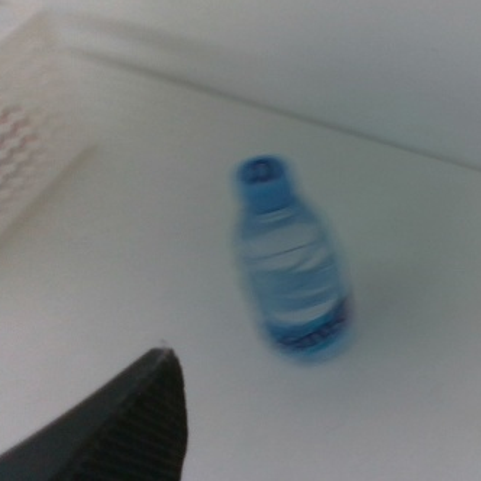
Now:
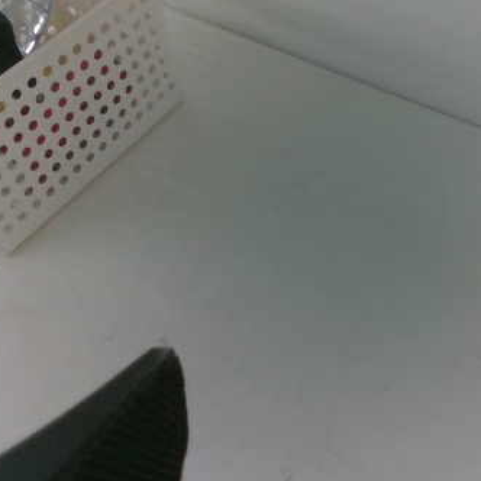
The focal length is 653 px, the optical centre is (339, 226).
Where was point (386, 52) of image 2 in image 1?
[297, 75]
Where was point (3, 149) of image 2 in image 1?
out of view
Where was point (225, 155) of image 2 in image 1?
[140, 196]
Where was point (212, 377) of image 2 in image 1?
hidden
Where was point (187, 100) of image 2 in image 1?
[97, 143]
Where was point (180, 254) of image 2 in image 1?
[96, 305]
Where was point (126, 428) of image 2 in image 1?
on the gripper
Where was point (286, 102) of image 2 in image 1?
[200, 135]
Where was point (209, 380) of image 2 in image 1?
hidden
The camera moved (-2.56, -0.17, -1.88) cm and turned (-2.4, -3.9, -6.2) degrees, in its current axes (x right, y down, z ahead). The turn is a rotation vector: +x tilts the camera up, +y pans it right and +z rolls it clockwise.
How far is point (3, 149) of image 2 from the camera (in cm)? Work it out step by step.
In image 1: out of view, so can't triangulate
Depth ≈ 49.2 cm
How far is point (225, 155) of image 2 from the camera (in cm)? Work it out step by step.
In image 1: (140, 196)
Lens distortion: small
Without the rotation = (140, 196) rotated by (2.4, 3.9, 6.2) degrees = (193, 151)
Shift in x = 193 − 225 = -32 px
Pixels from centre = 193 − 339 = -146 px
Depth = (focal length × move right − pixels from centre × move ahead) ÷ shift = (653 × (-2.56) − (-146) × (-1.88)) ÷ (-32) = (-1671.68 − 274.48) ÷ (-32) = -1946.16 ÷ (-32) = 60.8 cm
